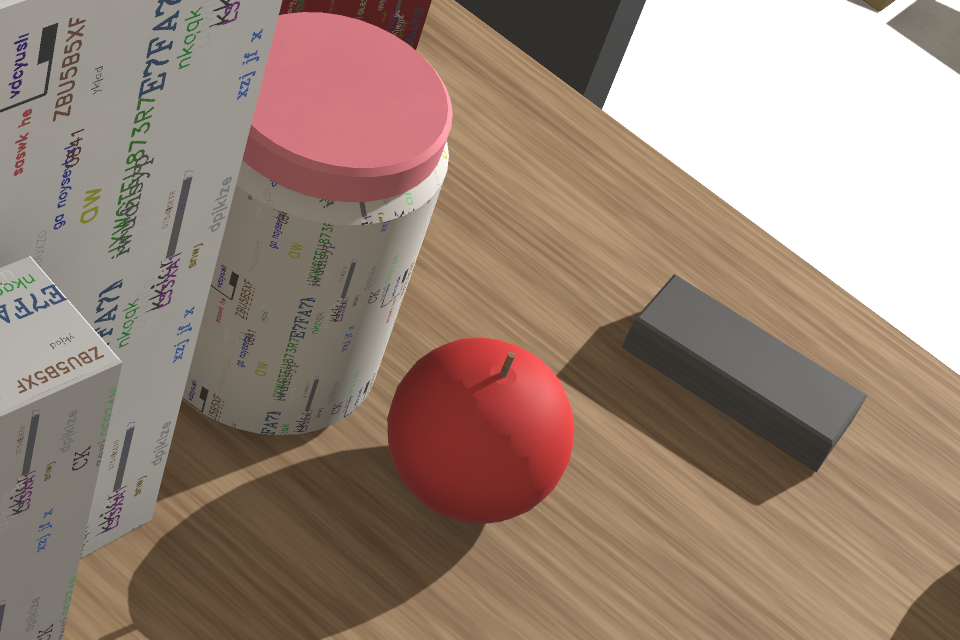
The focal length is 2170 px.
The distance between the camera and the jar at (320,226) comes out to six hundred eighty-one millimetres.
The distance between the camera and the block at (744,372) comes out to eight hundred twenty millimetres.
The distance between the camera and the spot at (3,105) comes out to five hundred twelve millimetres.
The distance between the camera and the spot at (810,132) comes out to two thousand two hundred twenty millimetres.
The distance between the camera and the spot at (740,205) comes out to two thousand one hundred fourteen millimetres.
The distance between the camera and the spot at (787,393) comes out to eight hundred eighteen millimetres.
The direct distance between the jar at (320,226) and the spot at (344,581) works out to one hundred twenty-six millimetres.
